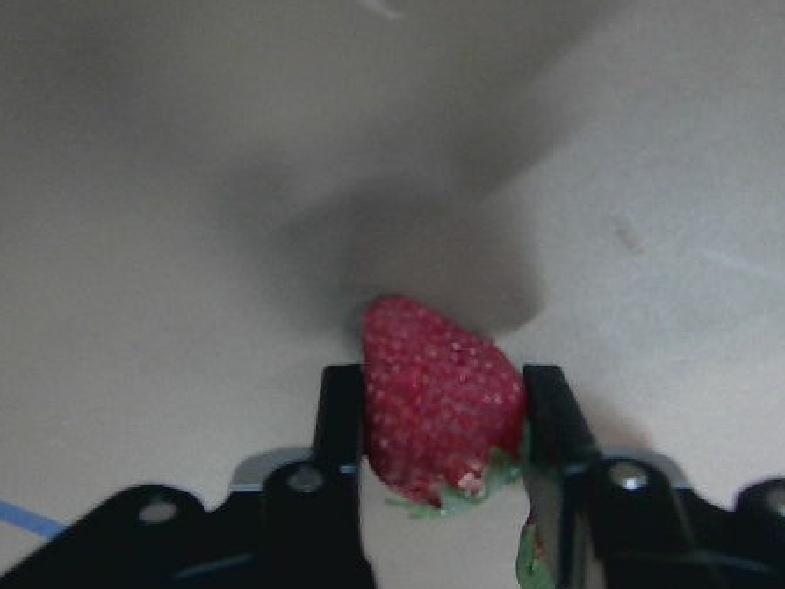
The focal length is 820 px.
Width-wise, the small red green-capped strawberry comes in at 0.03 m.
